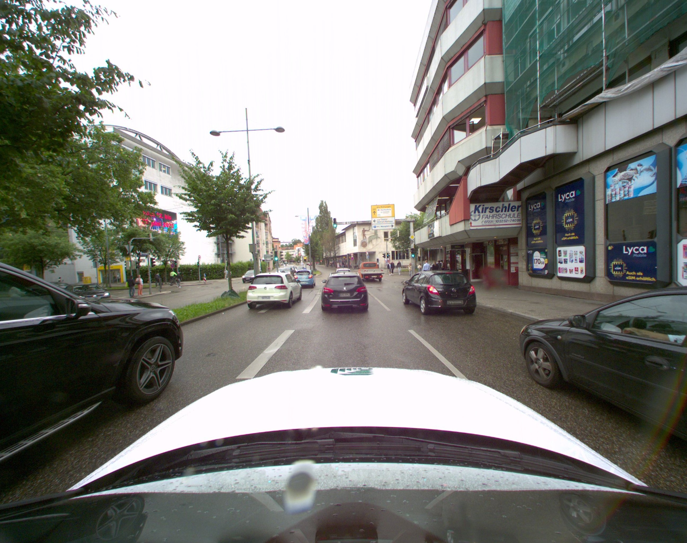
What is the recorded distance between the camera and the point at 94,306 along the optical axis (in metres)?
2.31

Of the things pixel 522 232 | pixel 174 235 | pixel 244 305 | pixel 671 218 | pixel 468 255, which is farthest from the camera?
pixel 174 235

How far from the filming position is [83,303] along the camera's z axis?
7.26ft

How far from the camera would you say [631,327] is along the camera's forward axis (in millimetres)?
2418

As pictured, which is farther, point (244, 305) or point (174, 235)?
point (174, 235)

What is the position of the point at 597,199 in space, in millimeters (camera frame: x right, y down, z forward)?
(8528, -2372, 8791)

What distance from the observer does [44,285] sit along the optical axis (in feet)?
7.41

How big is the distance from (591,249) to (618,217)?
1.21 metres

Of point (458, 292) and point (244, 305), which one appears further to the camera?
point (244, 305)

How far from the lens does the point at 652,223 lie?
7.09 meters

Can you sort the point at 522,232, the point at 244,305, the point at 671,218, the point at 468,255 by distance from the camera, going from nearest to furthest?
the point at 671,218, the point at 244,305, the point at 522,232, the point at 468,255

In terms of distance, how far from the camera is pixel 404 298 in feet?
36.6

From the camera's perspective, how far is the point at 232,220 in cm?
1162

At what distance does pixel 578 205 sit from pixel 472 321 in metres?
6.51

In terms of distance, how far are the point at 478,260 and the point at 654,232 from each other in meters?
12.5

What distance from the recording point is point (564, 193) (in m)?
10.0

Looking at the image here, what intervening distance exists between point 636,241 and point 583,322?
7.64m

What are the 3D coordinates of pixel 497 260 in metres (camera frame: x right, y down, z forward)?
(9.68, -0.60, 16.72)

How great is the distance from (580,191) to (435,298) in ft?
22.7

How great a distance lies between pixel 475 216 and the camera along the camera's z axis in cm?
1298

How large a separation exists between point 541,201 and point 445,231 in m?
5.42

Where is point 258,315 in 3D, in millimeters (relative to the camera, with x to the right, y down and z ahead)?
(-3486, 1749, 9944)

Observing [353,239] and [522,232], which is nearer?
[522,232]
